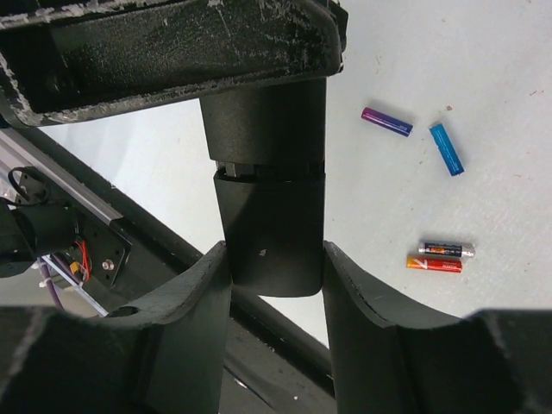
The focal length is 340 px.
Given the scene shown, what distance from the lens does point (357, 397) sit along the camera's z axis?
3.29 inches

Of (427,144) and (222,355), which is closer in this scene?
(222,355)

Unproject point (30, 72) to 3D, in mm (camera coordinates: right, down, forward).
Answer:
(-63, -34, 84)

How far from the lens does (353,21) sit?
0.285m

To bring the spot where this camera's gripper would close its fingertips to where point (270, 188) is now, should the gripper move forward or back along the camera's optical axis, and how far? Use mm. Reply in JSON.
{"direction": "back", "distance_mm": 37}

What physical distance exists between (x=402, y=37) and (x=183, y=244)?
306mm

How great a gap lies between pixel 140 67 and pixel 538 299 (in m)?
0.321

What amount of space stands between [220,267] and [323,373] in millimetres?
291

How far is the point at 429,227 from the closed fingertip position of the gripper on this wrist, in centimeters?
19.0

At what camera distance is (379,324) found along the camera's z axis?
0.063 metres

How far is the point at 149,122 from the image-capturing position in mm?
380

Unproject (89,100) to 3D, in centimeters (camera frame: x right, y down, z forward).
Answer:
(-5.1, -2.9, 9.0)

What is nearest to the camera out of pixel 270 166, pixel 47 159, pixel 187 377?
pixel 187 377

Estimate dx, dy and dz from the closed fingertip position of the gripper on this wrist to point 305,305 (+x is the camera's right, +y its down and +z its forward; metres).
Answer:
(0.028, 0.082, 0.196)

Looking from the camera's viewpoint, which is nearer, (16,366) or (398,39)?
(16,366)

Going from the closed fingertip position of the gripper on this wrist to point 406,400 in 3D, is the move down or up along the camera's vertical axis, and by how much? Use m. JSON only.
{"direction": "down", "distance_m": 0.017}

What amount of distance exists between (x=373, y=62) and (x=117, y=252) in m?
0.358

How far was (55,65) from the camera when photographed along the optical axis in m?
0.088

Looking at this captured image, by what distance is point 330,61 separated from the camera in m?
0.083

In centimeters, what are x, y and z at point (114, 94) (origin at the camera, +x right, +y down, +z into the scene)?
(-4.4, -3.1, 9.0)

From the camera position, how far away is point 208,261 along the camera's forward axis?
0.375 feet

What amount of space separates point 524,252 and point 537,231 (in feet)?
0.061

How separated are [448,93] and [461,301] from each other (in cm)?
17.5

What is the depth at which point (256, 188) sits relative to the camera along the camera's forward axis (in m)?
0.113

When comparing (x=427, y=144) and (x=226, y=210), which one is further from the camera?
(x=427, y=144)

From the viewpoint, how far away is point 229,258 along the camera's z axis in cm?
13.4

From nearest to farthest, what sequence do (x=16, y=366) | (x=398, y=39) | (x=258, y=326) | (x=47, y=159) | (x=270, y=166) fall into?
(x=16, y=366), (x=270, y=166), (x=398, y=39), (x=258, y=326), (x=47, y=159)
